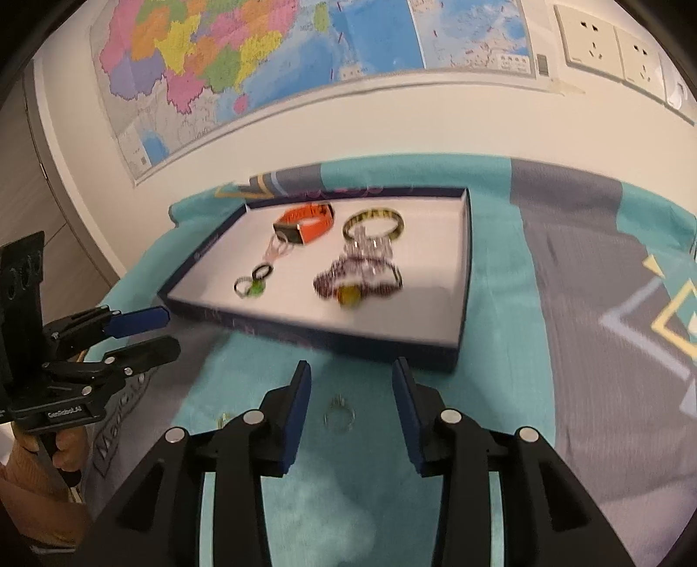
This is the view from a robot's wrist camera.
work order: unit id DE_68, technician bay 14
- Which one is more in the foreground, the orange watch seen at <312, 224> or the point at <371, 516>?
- The point at <371, 516>.
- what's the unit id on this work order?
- the unit id is DE_68.
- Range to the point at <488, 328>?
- 16.0 cm.
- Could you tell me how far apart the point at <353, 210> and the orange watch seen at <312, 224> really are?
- 5.4 cm.
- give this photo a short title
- gripper over a bed with trinkets
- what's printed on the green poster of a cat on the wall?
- it's a colourful map, not a cat poster
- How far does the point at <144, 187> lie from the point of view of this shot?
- 53.1 cm.
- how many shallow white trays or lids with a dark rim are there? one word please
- one
